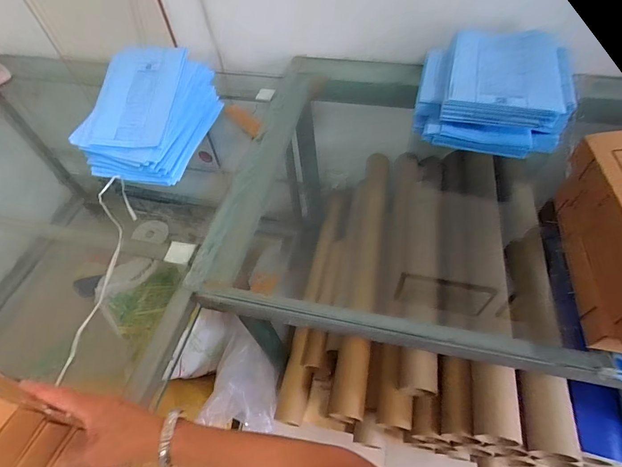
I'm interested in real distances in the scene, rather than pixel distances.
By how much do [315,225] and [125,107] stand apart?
2.694 feet

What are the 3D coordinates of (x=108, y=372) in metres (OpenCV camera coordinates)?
(-0.528, 0.363, 0.930)

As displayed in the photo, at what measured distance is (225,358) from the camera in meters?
1.068

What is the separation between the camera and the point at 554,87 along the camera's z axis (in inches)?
29.49

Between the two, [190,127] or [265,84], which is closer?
[190,127]

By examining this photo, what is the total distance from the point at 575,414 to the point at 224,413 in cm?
90.4

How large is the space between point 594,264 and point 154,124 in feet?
3.022

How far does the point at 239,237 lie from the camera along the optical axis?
71.0 centimetres

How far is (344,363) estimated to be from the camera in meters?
0.947

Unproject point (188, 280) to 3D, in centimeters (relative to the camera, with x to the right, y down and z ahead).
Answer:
(-22.3, 8.5, 64.7)

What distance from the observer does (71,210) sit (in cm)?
186.0

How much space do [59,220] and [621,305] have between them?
7.158 ft

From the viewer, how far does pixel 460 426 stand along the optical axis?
2.451 ft

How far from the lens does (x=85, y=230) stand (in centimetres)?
189.2

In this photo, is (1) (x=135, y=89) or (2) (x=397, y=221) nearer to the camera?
(1) (x=135, y=89)

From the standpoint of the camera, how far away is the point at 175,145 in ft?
2.810

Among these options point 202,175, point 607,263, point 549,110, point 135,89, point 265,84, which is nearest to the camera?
point 607,263

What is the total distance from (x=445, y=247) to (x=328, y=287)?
40.3 cm

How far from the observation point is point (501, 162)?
3.657 feet

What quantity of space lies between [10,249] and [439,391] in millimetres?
1900

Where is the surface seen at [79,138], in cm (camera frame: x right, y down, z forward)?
(-54.6, -22.4, 84.2)

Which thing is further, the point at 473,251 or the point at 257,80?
the point at 257,80

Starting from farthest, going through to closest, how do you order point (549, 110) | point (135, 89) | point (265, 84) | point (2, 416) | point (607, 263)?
1. point (265, 84)
2. point (135, 89)
3. point (549, 110)
4. point (607, 263)
5. point (2, 416)
